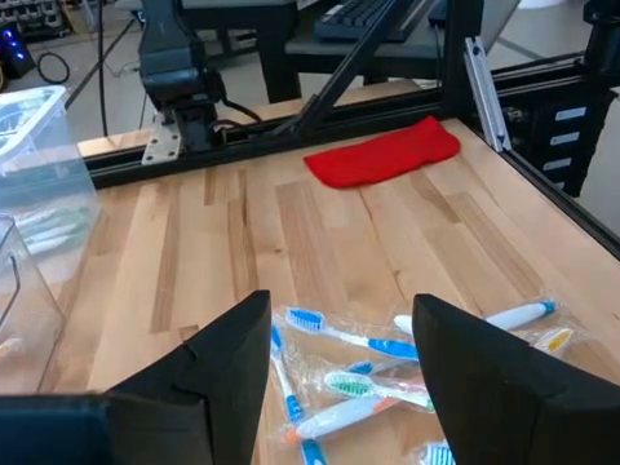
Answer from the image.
Prompt: fingers to the toothbrush near (305, 320) how far
Report lengths in cm. Roughly is fine.
Response: approximately 20cm

